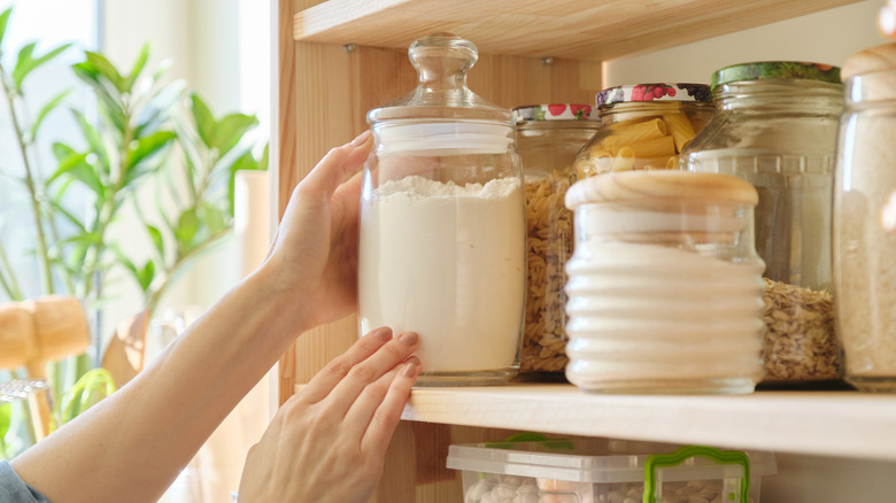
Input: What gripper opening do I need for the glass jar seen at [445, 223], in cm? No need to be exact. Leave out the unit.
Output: 11
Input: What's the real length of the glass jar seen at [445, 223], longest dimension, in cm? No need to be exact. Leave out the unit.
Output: 23
